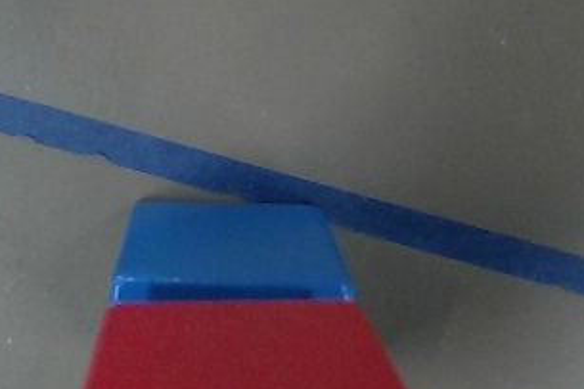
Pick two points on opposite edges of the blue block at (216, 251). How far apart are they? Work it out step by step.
Actual size: about 4.7 cm
Endpoints: (121, 251), (337, 251)
Apparent size = 337 - 121 = 216 px
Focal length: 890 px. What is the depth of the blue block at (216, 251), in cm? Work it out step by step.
Distance from the camera = focal length * actual size / apparent size = 890 * 4.7 / 216 = 19.4 cm
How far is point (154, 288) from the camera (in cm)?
17.9
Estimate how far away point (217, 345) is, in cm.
15.3
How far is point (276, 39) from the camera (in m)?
0.215
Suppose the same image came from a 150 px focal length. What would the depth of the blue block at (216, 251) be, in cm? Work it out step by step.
Distance from the camera = focal length * actual size / apparent size = 150 * 4.7 / 216 = 3.3 cm
